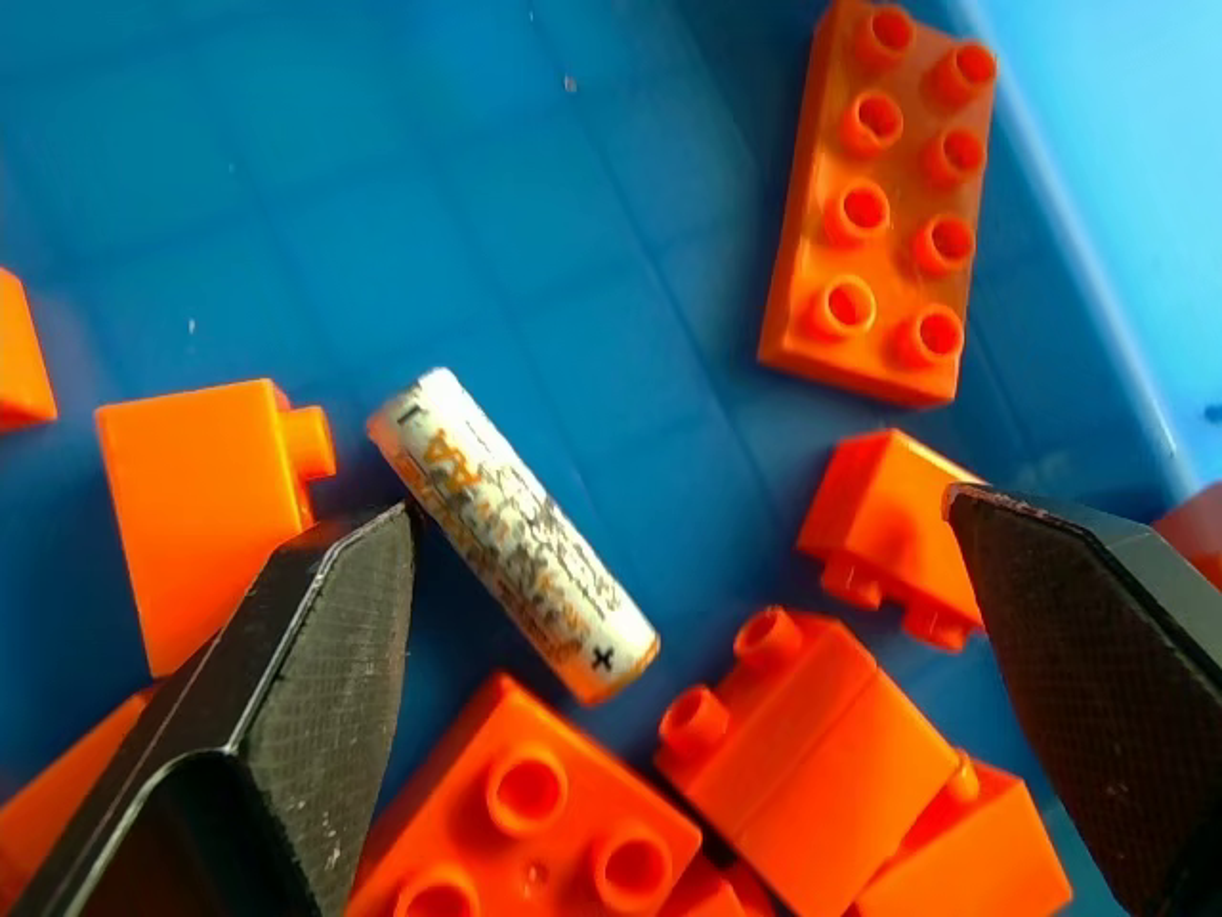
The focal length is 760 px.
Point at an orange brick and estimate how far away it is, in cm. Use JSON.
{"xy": [871, 277], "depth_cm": 11.5}
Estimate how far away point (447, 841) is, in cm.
8.8
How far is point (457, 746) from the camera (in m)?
0.09
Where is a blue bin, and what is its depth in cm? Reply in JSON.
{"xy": [333, 199], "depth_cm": 10.9}
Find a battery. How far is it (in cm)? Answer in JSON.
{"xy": [464, 472], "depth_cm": 9.3}
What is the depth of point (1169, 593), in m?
0.06
